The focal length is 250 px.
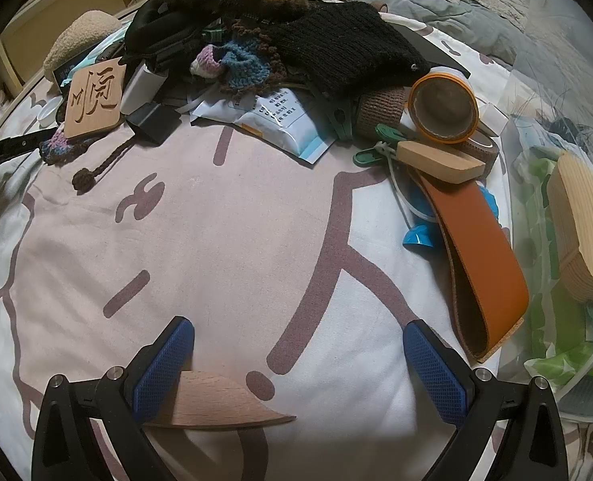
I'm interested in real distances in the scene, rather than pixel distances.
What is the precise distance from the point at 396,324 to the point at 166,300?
103 millimetres

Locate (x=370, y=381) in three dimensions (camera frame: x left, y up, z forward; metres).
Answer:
(-0.030, -0.058, 0.087)

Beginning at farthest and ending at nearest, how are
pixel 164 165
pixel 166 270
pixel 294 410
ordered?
1. pixel 164 165
2. pixel 166 270
3. pixel 294 410

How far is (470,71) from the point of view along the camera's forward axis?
204 mm

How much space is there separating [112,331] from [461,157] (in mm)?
206

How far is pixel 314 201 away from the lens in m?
0.126

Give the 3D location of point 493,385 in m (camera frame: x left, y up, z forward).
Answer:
(-0.065, -0.047, 0.051)

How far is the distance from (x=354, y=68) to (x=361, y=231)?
9.2 cm

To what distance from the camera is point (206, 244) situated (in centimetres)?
10.9

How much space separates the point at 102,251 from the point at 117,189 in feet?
0.140

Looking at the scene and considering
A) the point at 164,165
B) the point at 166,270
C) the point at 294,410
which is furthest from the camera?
the point at 164,165

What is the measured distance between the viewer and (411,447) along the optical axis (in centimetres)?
7.1

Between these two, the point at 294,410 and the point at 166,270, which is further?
the point at 166,270

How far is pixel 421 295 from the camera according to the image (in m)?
0.104

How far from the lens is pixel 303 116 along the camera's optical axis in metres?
0.140

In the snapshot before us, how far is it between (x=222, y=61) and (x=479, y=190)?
0.174m

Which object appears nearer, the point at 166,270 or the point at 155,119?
the point at 166,270

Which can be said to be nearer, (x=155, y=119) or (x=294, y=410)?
(x=294, y=410)

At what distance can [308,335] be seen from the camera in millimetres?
97

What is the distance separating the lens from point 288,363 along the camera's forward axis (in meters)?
0.092

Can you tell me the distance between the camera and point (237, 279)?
10.5cm

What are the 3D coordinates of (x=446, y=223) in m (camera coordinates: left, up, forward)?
(-0.068, 0.008, 0.098)

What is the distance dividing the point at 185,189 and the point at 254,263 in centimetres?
5.6
